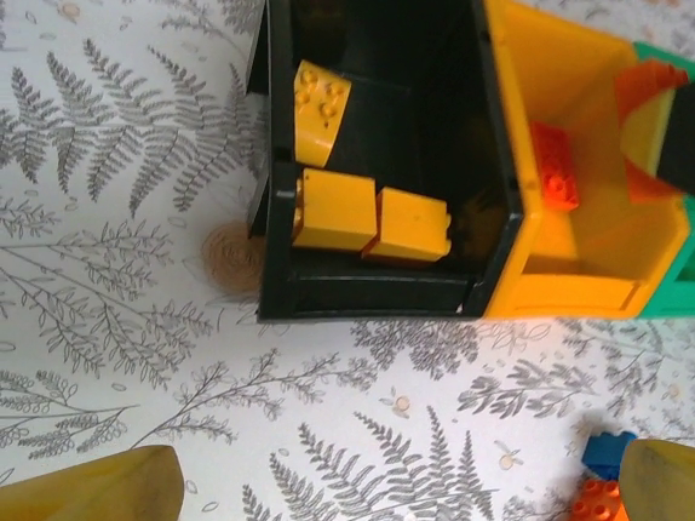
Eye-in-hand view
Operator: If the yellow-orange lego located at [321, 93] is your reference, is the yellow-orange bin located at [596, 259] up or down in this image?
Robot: Down
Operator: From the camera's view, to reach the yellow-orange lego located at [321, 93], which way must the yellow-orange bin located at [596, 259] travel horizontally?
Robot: Left
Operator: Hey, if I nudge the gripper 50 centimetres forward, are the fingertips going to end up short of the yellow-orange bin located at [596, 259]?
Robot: No
